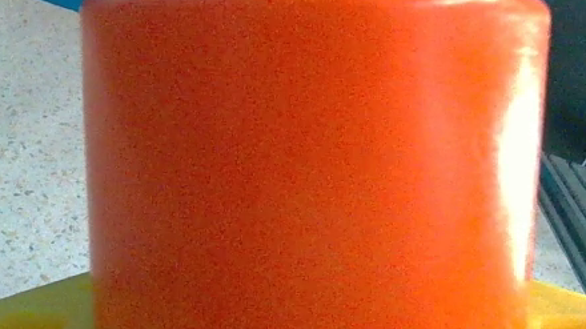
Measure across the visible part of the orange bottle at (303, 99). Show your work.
Real size ~ 5.0 cm
Edge pixels: (85, 99), (541, 99)
Size in pixels = 541 - 85 = 456 px
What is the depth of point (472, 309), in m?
0.054
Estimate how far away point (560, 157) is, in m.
0.660
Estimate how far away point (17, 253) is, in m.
0.285
